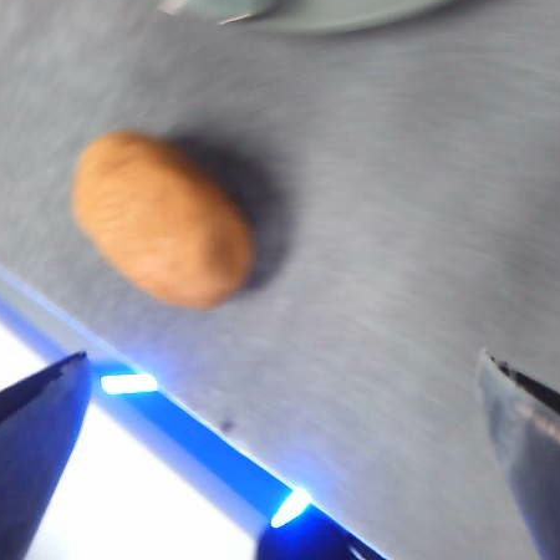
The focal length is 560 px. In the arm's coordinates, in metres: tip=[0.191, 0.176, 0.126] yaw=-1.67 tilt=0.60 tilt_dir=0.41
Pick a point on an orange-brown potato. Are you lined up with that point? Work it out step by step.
Orange-brown potato: at (163, 223)
Going straight down, the gripper lands at: (378, 356)
Gap right in the image ≈ -0.084 m
Gap up in the image ≈ 0.055 m
Image right, in the arm's axes = (cos(yaw), sin(yaw)) = (cos(-1.67), sin(-1.67)) = (-0.099, -0.995)
Image up, in the arm's axes = (-sin(yaw), cos(yaw)) = (0.995, -0.099)
Move = gap right · image right + gap up · image up = -0.084 · (-0.099, -0.995) + 0.055 · (0.995, -0.099) = (0.063, 0.078) m
Target = tip + move = (0.191, 0.176) + (0.063, 0.078) = (0.254, 0.254) m
Length of the move = √(0.063² + 0.078²) = 0.100 m
Lined up (within 0.02 m)? 0.100 ≥ 0.02, so no
